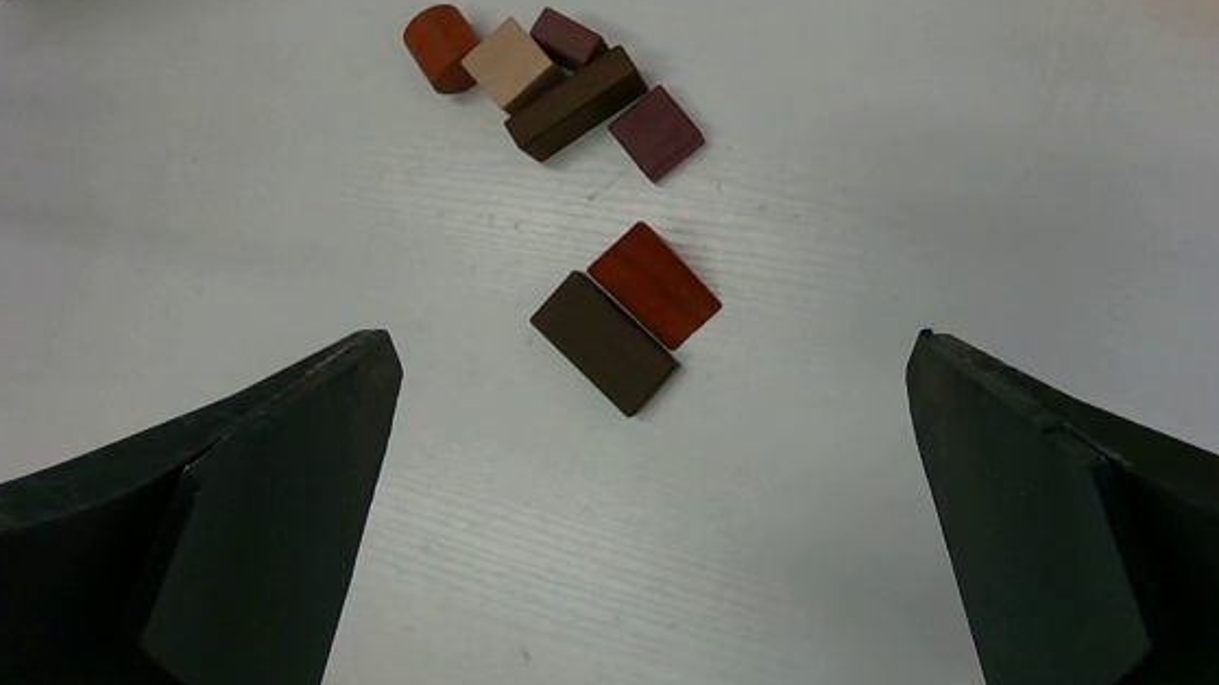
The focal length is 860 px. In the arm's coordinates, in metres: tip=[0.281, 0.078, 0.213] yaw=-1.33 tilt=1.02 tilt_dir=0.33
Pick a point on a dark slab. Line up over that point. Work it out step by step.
Dark slab: pixel (602, 343)
Spot straight below the gripper: (738, 360)
Gap right in the picture ≈ -0.054 m
Gap up in the picture ≈ 0.007 m
Picture right, in the arm's axes = (cos(yaw), sin(yaw)) = (cos(-1.33), sin(-1.33)) = (0.238, -0.971)
Picture up, in the arm's axes = (-sin(yaw), cos(yaw)) = (0.971, 0.238)
Move = gap right × picture right + gap up × picture up = -0.054 × (0.238, -0.971) + 0.007 × (0.971, 0.238) = (-0.006, 0.054) m
Goal = tip + move = (0.281, 0.078) + (-0.006, 0.054) = (0.275, 0.132) m
Length of the move = √((-0.006)² + 0.054²) = 0.054 m
Lined up before moving (within 0.02 m)? 0.054 ≥ 0.02, so no
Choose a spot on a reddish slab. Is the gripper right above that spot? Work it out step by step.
Reddish slab: pixel (655, 284)
Spot straight below the gripper: (738, 360)
Gap right in the picture ≈ -0.031 m
Gap up in the picture ≈ 0.030 m
Picture right, in the arm's axes = (cos(yaw), sin(yaw)) = (cos(-1.33), sin(-1.33)) = (0.238, -0.971)
Picture up, in the arm's axes = (-sin(yaw), cos(yaw)) = (0.971, 0.238)
Move = gap right × picture right + gap up × picture up = -0.031 × (0.238, -0.971) + 0.030 × (0.971, 0.238) = (0.022, 0.037) m
Goal = tip + move = (0.281, 0.078) + (0.022, 0.037) = (0.303, 0.115) m
Length of the move = √(0.022² + 0.037²) = 0.043 m
Lined up (within 0.02 m)? 0.043 ≥ 0.02, so no
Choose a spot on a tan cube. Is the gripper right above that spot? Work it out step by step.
Tan cube: pixel (509, 62)
Spot straight below the gripper: (738, 360)
Gap right in the picture ≈ -0.091 m
Gap up in the picture ≈ 0.125 m
Picture right, in the arm's axes = (cos(yaw), sin(yaw)) = (cos(-1.33), sin(-1.33)) = (0.238, -0.971)
Picture up, in the arm's axes = (-sin(yaw), cos(yaw)) = (0.971, 0.238)
Move = gap right × picture right + gap up × picture up = -0.091 × (0.238, -0.971) + 0.125 × (0.971, 0.238) = (0.100, 0.118) m
Goal = tip + move = (0.281, 0.078) + (0.100, 0.118) = (0.381, 0.196) m
Length of the move = √(0.100² + 0.118²) = 0.155 m
Lined up (within 0.02 m)? 0.155 ≥ 0.02, so no
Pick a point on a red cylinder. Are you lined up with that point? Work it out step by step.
Red cylinder: pixel (439, 49)
Spot straight below the gripper: (738, 360)
Gap right in the picture ≈ -0.123 m
Gap up in the picture ≈ 0.134 m
Picture right, in the arm's axes = (cos(yaw), sin(yaw)) = (cos(-1.33), sin(-1.33)) = (0.238, -0.971)
Picture up, in the arm's axes = (-sin(yaw), cos(yaw)) = (0.971, 0.238)
Move = gap right × picture right + gap up × picture up = -0.123 × (0.238, -0.971) + 0.134 × (0.971, 0.238) = (0.101, 0.151) m
Goal = tip + move = (0.281, 0.078) + (0.101, 0.151) = (0.382, 0.229) m
Length of the move = √(0.101² + 0.151²) = 0.182 m
Lined up (within 0.02 m)? 0.182 ≥ 0.02, so no
